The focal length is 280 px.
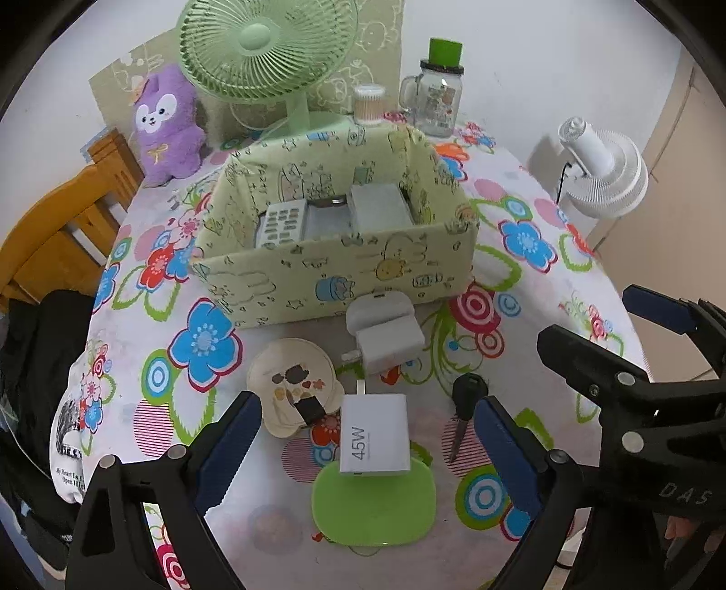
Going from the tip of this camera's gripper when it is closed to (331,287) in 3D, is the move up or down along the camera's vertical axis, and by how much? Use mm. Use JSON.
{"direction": "up", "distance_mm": 56}

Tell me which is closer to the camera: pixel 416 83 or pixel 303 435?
pixel 303 435

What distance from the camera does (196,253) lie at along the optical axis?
15.7cm

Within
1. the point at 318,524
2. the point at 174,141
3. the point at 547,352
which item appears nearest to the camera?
the point at 547,352

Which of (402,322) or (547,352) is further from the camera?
(402,322)

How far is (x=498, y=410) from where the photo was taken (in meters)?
0.095

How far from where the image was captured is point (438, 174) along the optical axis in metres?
0.204

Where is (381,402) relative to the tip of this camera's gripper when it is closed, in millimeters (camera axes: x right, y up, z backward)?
(11, -24, -54)

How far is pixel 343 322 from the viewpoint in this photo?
240 mm

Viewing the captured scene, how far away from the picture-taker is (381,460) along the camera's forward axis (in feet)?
0.524

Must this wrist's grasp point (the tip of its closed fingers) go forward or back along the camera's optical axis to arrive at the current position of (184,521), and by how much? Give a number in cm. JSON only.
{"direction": "back", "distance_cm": 8.7}

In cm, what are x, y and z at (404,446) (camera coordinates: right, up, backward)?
(2.5, -8.4, -16.6)

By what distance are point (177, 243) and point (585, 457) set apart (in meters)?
0.520

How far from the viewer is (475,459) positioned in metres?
0.187

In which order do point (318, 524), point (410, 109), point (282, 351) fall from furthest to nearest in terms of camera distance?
point (410, 109) > point (282, 351) > point (318, 524)

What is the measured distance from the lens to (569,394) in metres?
0.207

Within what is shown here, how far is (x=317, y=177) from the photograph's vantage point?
0.852 ft

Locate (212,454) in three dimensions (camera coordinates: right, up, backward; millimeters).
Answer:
(-49, -44, -71)

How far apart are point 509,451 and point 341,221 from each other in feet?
0.874

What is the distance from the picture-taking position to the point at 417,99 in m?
0.351

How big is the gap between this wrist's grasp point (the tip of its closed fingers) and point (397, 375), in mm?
94

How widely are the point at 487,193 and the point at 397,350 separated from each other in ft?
0.907

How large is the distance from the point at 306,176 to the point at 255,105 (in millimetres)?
318

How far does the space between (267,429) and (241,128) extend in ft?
1.738

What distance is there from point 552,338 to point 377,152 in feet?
0.789

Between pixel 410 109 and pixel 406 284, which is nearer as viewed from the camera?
pixel 406 284

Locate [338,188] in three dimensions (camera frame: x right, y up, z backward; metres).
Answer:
(-0.029, 0.138, -0.277)
